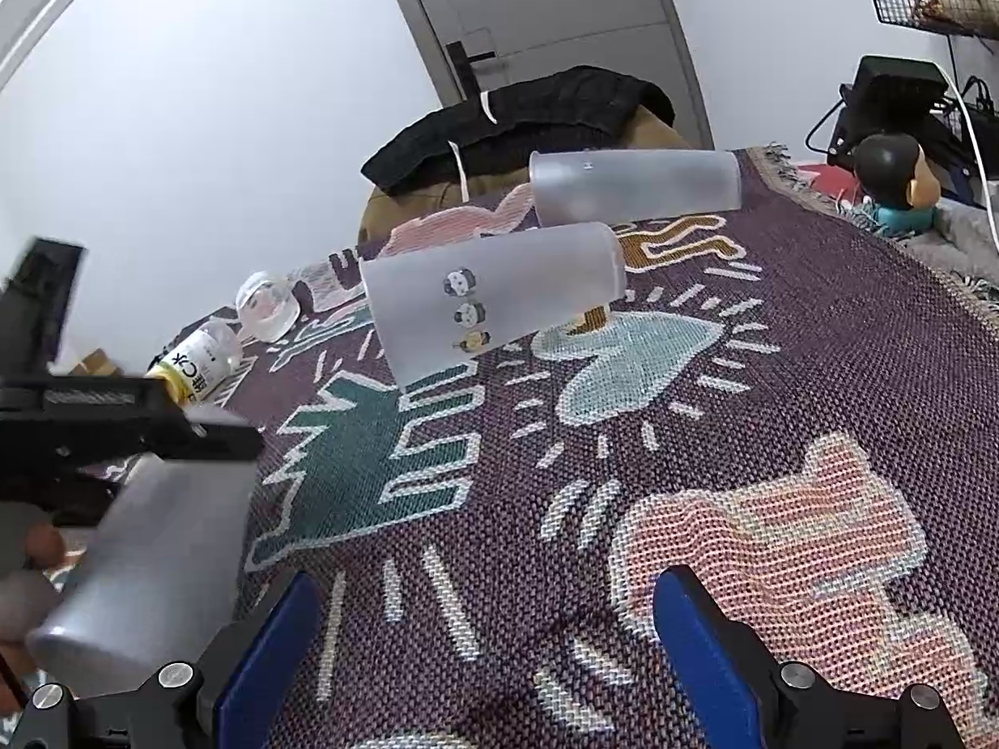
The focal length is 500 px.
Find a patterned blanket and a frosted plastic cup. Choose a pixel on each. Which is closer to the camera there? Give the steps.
Patterned blanket: at (801, 418), depth ≈ 17.7 cm
Frosted plastic cup: at (445, 304), depth ≈ 26.6 cm
Compare the depths: 17.7 < 26.6
Answer: patterned blanket
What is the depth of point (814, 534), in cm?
14.0
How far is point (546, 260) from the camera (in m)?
0.28
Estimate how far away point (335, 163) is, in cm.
159.0
